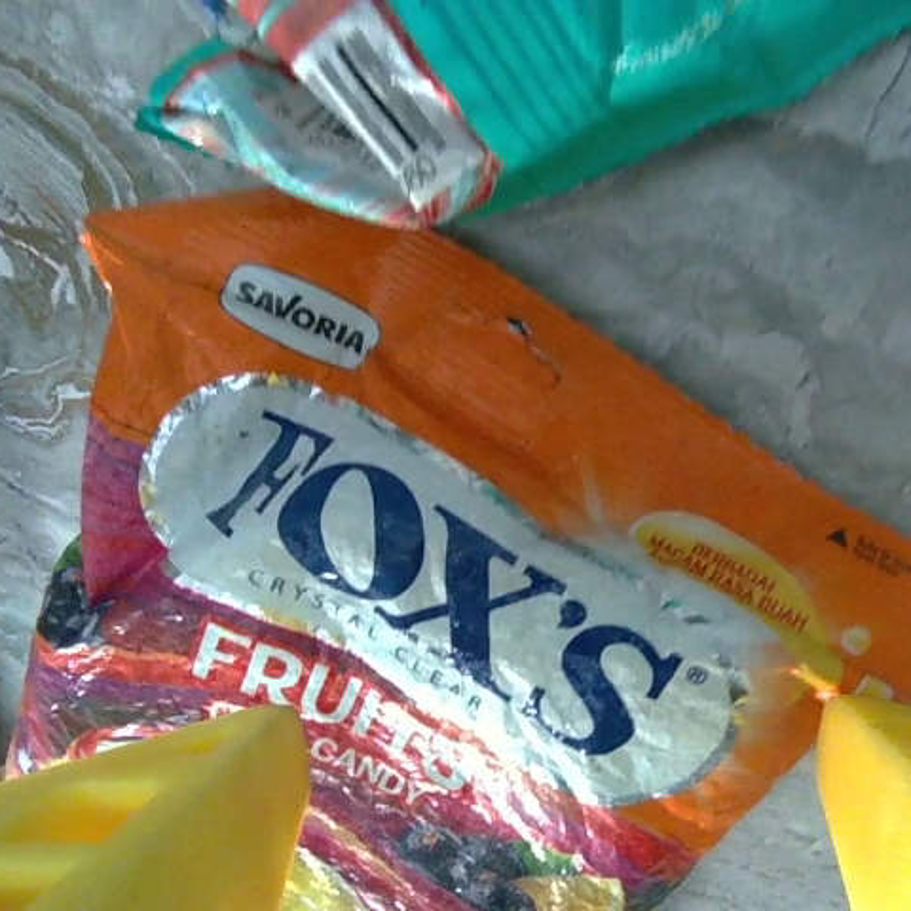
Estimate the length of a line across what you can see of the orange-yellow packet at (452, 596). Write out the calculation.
True size ≈ 11.0 cm
Endpoints: (87, 443), (808, 745)
Apparent size = √((808 − 87)² + (745 − 443)²) = 782 px
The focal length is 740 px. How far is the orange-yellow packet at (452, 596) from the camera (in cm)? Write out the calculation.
Depth = focal length × true size ÷ apparent size = 740 × 11.0 ÷ 782 = 10.4 cm
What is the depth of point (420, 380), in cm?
10.2
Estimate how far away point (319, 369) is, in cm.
10.1
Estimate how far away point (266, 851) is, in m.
0.08
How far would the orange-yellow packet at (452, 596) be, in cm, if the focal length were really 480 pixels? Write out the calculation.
Depth = focal length × true size ÷ apparent size = 480 × 11.0 ÷ 782 = 6.8 cm
